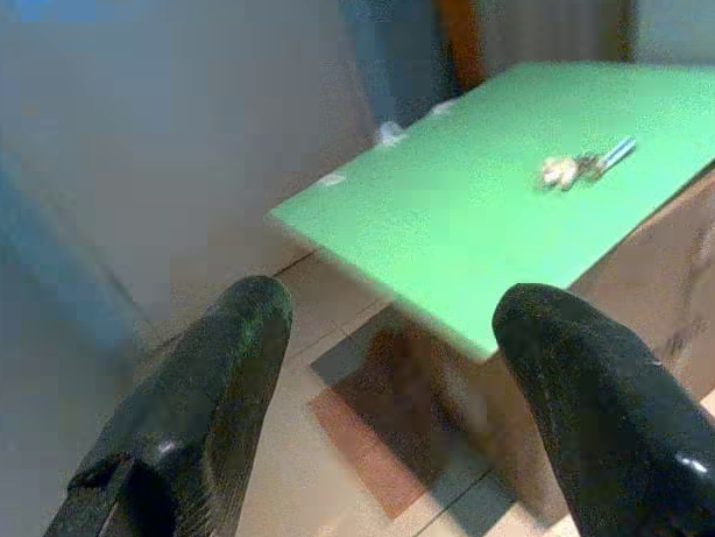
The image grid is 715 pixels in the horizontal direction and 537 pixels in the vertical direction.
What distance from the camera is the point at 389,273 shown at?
510 millimetres

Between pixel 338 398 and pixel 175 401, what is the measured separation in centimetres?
97.1

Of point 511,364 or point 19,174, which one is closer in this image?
point 511,364

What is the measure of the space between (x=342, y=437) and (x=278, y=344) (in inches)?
35.02

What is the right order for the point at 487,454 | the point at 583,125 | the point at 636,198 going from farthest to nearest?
1. the point at 487,454
2. the point at 583,125
3. the point at 636,198

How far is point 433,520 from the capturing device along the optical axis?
2.590 feet

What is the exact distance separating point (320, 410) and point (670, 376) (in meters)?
0.971

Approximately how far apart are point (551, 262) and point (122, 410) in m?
0.449

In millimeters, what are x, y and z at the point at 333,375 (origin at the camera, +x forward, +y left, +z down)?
(1049, 53, 236)

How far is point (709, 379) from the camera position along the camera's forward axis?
2.573 feet

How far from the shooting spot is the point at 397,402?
0.941 metres

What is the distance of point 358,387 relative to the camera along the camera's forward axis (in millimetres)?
1008

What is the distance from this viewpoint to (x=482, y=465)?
83.2 cm

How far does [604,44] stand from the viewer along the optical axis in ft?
2.989

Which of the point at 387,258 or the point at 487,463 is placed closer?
the point at 387,258

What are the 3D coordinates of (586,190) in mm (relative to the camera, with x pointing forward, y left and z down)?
(525, -254, -87)

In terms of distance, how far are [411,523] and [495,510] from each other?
0.140m

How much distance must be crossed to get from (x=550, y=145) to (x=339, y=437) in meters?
0.650

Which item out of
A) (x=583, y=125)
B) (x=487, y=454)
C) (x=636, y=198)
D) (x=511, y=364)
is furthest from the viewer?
(x=487, y=454)

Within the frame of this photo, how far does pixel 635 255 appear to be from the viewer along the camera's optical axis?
489mm

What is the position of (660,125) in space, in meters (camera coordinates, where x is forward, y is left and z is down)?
(0.588, -0.380, -0.179)

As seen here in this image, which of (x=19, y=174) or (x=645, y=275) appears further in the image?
(x=19, y=174)

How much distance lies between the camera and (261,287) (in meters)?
0.094
